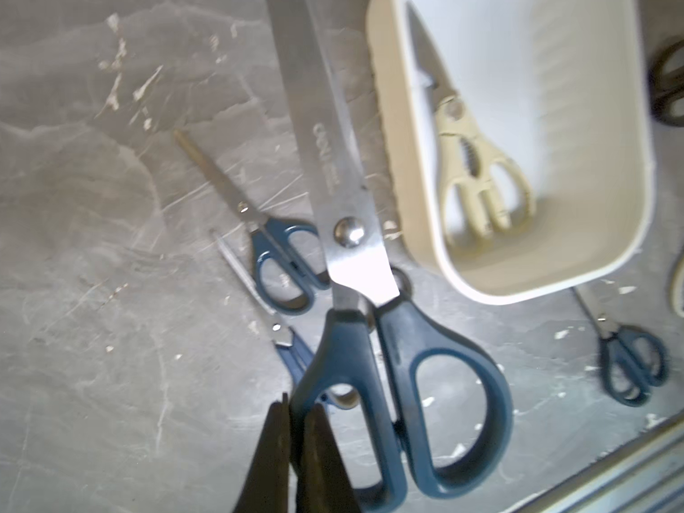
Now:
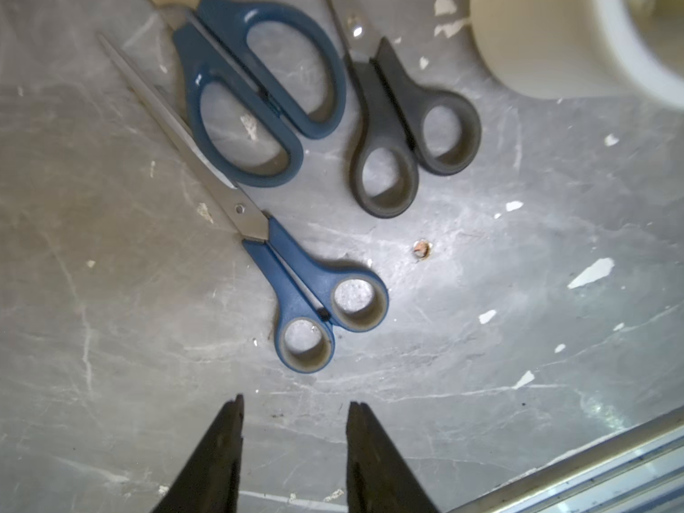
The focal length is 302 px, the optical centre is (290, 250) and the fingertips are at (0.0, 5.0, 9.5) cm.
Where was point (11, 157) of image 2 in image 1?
[147, 291]
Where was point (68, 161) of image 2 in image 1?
[179, 294]
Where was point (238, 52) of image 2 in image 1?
[283, 244]
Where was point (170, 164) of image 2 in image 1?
[237, 298]
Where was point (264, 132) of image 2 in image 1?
[293, 283]
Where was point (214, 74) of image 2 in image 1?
[269, 255]
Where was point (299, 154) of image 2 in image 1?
[312, 296]
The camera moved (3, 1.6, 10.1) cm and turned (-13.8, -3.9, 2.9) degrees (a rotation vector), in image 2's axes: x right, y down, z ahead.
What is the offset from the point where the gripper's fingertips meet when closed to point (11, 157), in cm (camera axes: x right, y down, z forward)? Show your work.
Same point in image 1: (147, 291)
Lens distortion: small
With the camera's turn undone = (147, 291) rotated by (13.8, 3.9, -2.9) degrees = (173, 224)
Disparity in x = 173 − 11 = 162 px
Pixels from centre = 173 − 290 = -117 px
Depth = (focal length × move right − pixels from centre × move ahead) ÷ disparity = (302 × 3 − (-117) × 10.1) ÷ 162 = (906 − (-1181.7)) ÷ 162 = 2087.7 ÷ 162 = 12.9 cm
Right of the camera ≈ -11.9 cm
Down from the camera ≈ -3.7 cm
Offset = (right, down, depth) − fingertips = (-11.9, -3.7, 12.9) − (0.0, 5.0, 9.5) = (-11.9, -8.7, 3.4) cm
If I closed now, would that point be between the fingertips? no
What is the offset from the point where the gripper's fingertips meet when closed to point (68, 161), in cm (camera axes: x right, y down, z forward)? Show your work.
Same point in image 1: (179, 294)
Lens distortion: small
With the camera's turn undone = (179, 294) rotated by (13.8, 3.9, -2.9) degrees = (203, 226)
Disparity in x = 203 − 68 = 135 px
Pixels from centre = 203 − 290 = -87 px
Depth = (focal length × move right − pixels from centre × move ahead) ÷ disparity = (302 × 3 − (-87) × 10.1) ÷ 135 = (906 − (-878.7)) ÷ 135 = 1784.7 ÷ 135 = 13.2 cm
Right of the camera ≈ -9.7 cm
Down from the camera ≈ -3.6 cm
Offset = (right, down, depth) − fingertips = (-9.7, -3.6, 13.2) − (0.0, 5.0, 9.5) = (-9.7, -8.6, 3.7) cm
If I closed now, would that point be between the fingertips? no
